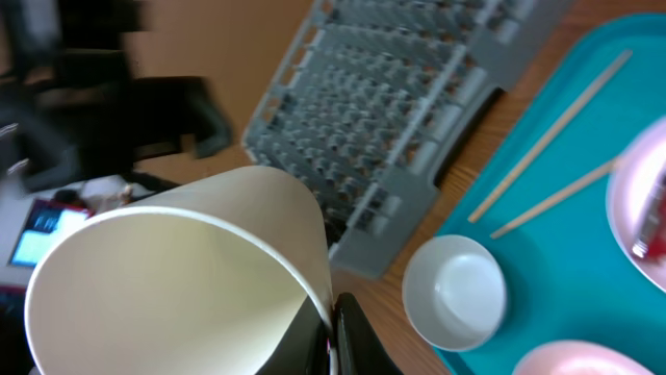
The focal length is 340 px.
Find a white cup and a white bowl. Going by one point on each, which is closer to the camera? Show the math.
White cup: at (172, 286), depth ≈ 12.4 cm
White bowl: at (454, 286), depth ≈ 40.2 cm
Comparison: 12.4 < 40.2
Answer: white cup
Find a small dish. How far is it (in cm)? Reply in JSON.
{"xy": [635, 177], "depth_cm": 30.0}
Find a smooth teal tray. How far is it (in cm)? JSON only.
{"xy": [584, 297], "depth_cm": 31.1}
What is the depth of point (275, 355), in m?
0.061
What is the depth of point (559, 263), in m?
0.334
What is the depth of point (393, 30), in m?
0.628
